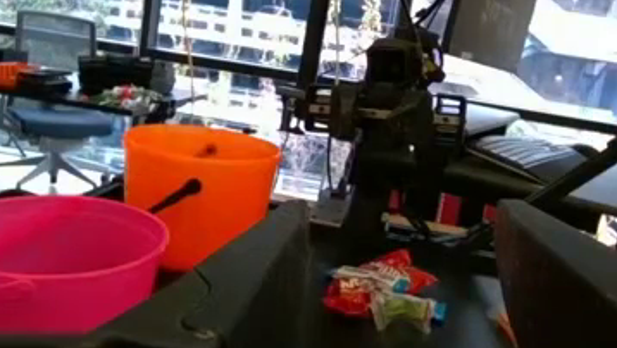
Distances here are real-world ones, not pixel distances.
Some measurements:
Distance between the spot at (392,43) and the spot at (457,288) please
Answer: approx. 11.9 inches
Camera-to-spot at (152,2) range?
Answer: approx. 134.0 inches
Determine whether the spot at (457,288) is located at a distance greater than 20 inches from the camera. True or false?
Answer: true
